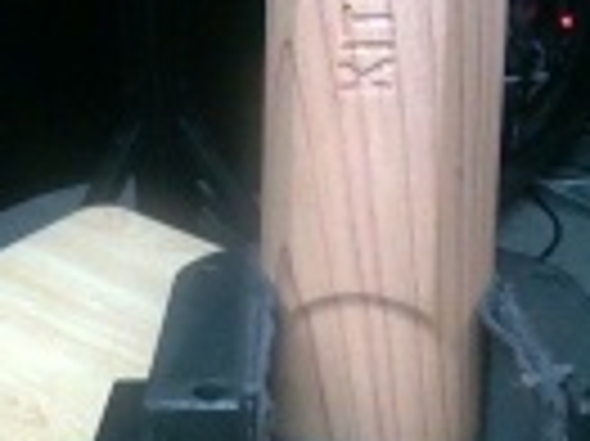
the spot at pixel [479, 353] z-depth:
0.099 m
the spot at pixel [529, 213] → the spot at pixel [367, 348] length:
1.912 m
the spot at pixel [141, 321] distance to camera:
0.590 m
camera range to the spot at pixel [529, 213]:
1.952 m
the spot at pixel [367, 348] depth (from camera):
0.095 m
